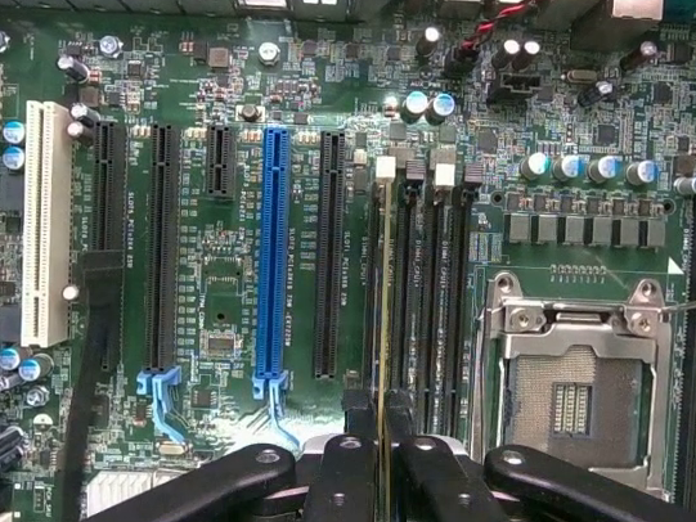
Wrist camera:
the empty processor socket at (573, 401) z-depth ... 20 cm.
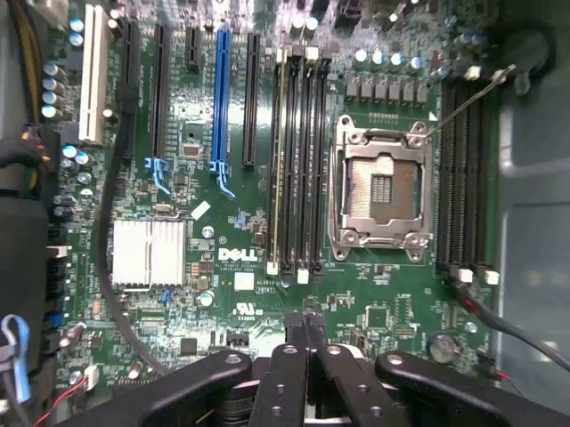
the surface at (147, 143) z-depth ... 24 cm.
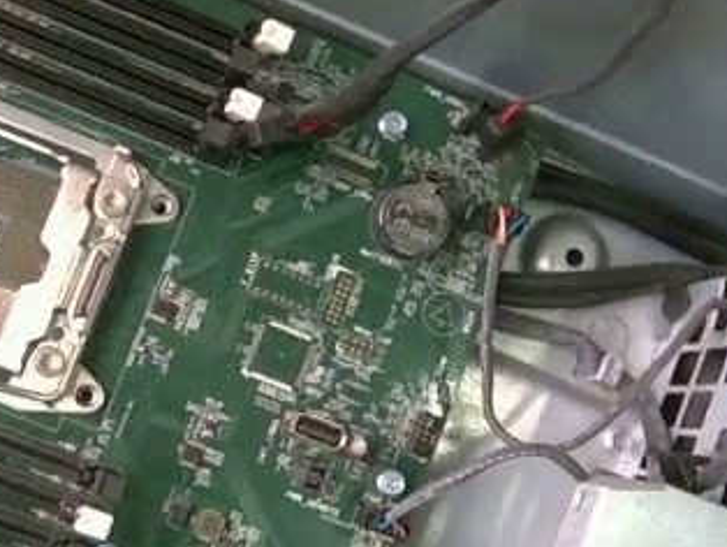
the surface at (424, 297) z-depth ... 27 cm.
